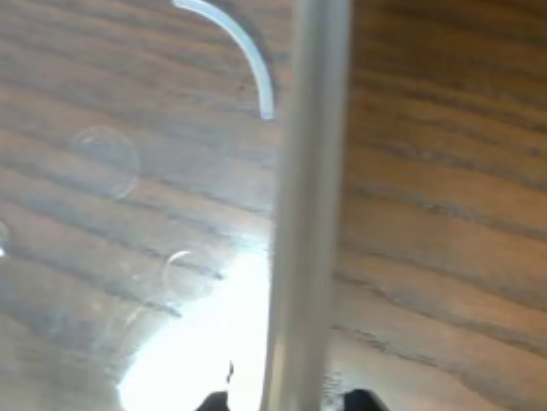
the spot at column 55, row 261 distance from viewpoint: 17.9 centimetres
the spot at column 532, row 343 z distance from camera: 16.2 centimetres
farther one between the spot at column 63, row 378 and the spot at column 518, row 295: The spot at column 63, row 378
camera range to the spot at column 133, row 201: 17.2 centimetres
